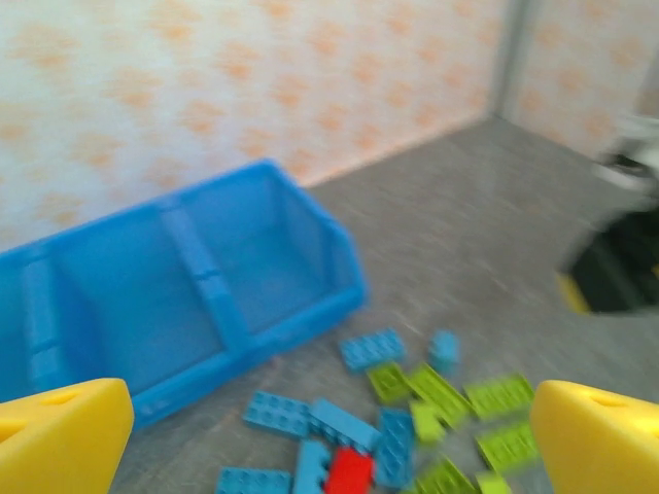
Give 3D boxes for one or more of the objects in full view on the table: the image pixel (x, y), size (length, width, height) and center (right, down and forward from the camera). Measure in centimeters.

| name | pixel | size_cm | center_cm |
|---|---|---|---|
| green toy brick | [388, 381] | [3.6, 3.4, 2.3] | [6.0, 14.3, 41.5] |
| blue toy brick | [444, 350] | [3.6, 3.1, 3.2] | [12.2, 11.6, 43.1] |
| blue toy brick | [365, 352] | [6.5, 3.4, 2.2] | [4.7, 11.6, 44.5] |

